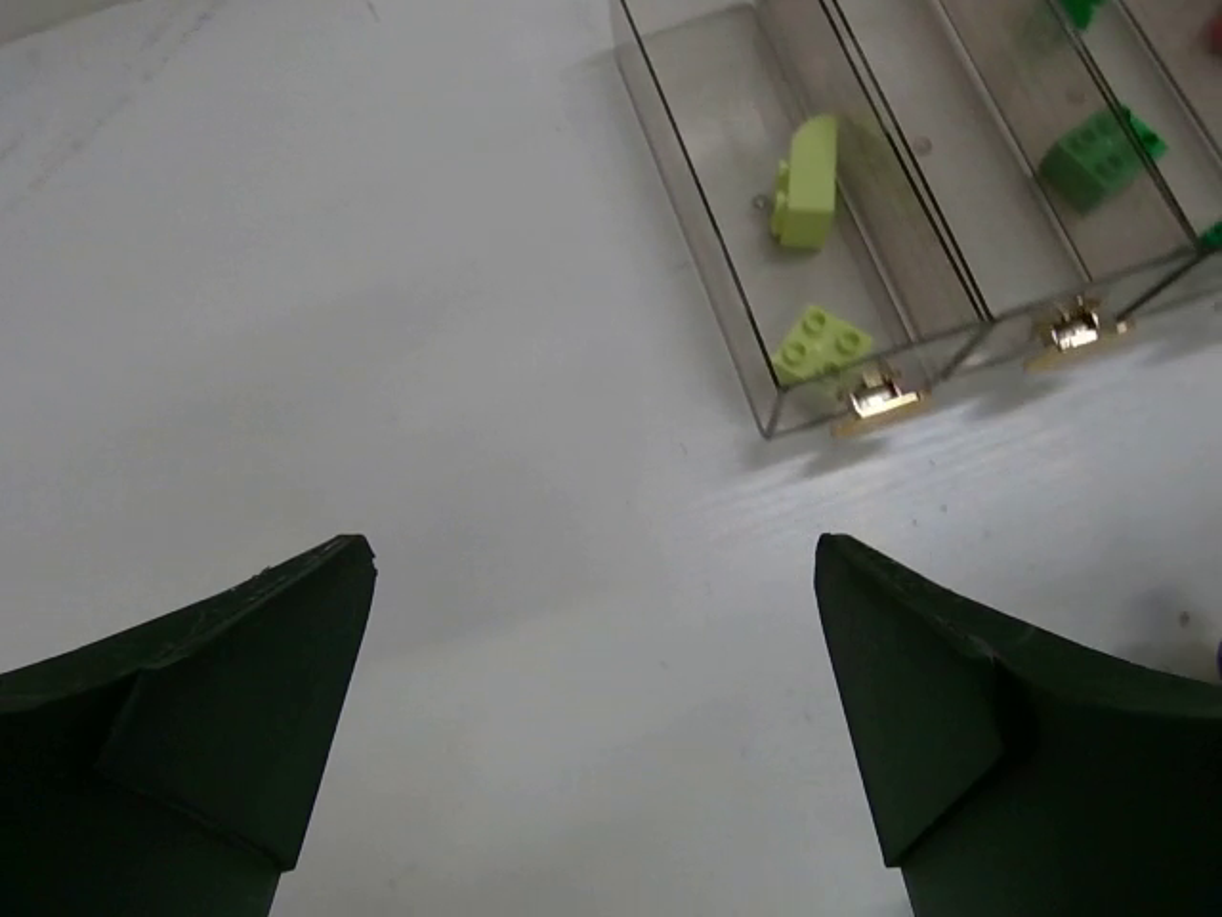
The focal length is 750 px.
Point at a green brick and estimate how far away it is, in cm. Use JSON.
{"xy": [821, 344], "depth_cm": 31.1}
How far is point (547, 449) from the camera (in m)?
0.33
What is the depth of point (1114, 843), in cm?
6.2
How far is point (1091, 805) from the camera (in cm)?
6.3
